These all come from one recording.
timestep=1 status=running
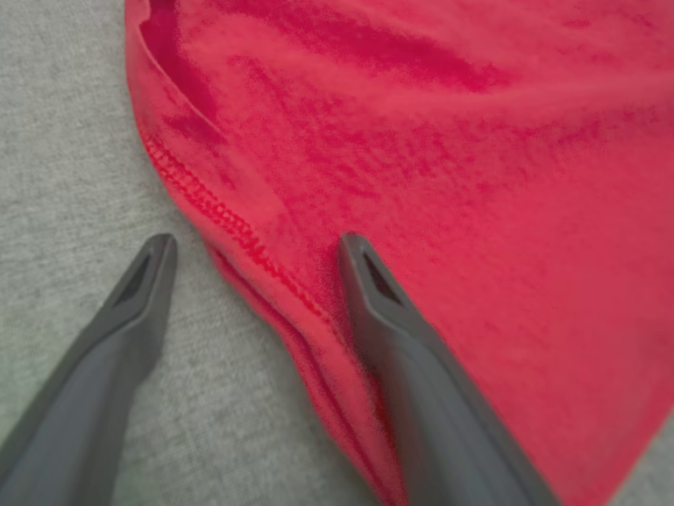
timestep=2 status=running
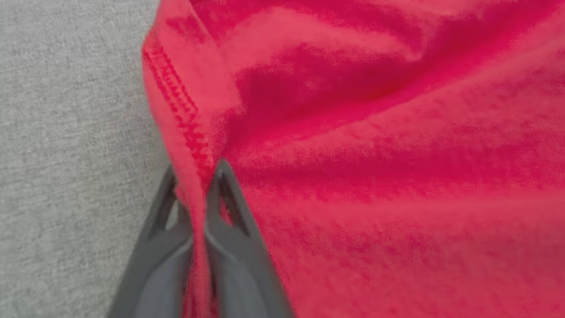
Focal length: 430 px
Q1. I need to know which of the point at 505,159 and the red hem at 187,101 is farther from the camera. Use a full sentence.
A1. Between the point at 505,159 and the red hem at 187,101, the more distant from the lens is the point at 505,159.

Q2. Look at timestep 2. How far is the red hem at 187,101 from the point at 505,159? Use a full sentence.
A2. The direct distance between the red hem at 187,101 and the point at 505,159 works out to 96 millimetres.

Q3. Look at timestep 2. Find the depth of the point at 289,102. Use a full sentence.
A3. Relative to the camera, the point at 289,102 sits at a depth of 127 millimetres.

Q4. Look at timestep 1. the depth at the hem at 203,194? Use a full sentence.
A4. The range from the camera to the hem at 203,194 is 100 millimetres.

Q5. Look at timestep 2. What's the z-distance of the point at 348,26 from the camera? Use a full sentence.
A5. Relative to the camera, the point at 348,26 sits at a depth of 140 millimetres.

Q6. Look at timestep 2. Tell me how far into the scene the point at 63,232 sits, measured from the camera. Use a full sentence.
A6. The camera is separated from the point at 63,232 by 112 millimetres.

